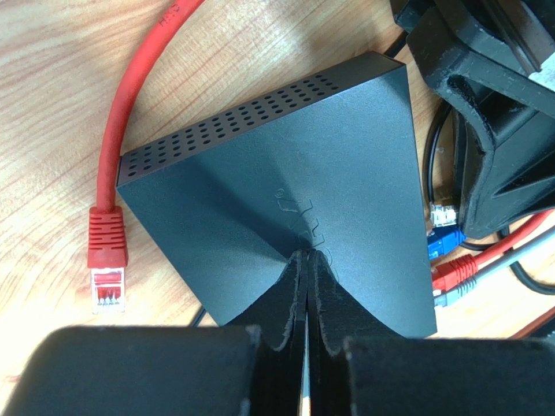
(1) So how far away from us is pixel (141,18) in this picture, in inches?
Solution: About 4.7 inches from the camera.
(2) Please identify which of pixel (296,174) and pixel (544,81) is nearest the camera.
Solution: Pixel (544,81).
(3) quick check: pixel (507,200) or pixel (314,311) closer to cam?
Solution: That would be pixel (314,311).
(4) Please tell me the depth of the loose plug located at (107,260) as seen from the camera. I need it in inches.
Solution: I'd say 6.0 inches.
